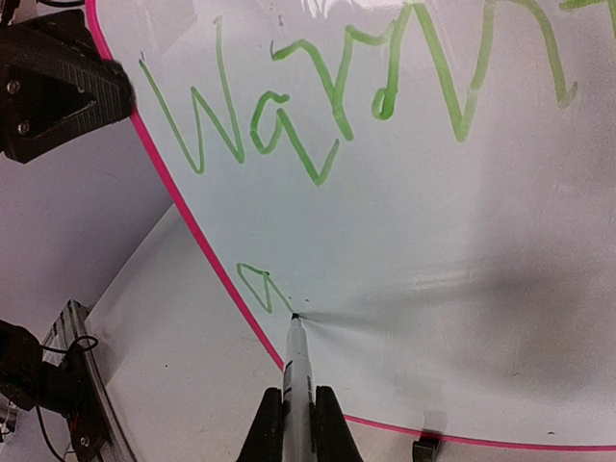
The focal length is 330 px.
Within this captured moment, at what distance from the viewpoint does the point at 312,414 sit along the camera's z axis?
0.274ft

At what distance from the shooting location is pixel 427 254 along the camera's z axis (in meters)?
0.099

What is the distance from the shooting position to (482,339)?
109mm

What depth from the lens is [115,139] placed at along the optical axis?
18.48 inches

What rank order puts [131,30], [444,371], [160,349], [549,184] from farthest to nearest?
[160,349] → [444,371] → [131,30] → [549,184]

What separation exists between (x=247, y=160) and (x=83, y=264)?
1.732ft

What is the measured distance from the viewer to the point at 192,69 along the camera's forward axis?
9.3 cm

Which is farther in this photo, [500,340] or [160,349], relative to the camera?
[160,349]

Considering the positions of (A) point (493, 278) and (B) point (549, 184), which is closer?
(B) point (549, 184)

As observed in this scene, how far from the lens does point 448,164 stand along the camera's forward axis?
79mm

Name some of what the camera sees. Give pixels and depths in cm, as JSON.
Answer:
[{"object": "green marker", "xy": [296, 371], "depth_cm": 10.4}, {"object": "whiteboard", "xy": [462, 250], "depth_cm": 9.2}]

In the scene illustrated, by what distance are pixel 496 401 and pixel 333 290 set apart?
101mm

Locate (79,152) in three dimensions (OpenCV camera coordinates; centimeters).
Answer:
(-35.2, -12.7, 43.5)

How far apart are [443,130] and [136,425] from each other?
0.401m

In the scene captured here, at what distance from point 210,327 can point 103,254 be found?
1.009ft

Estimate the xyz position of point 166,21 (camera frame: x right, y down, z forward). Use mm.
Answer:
(-43, -67, 85)

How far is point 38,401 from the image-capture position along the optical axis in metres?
0.281

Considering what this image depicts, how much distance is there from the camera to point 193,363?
1.045 feet
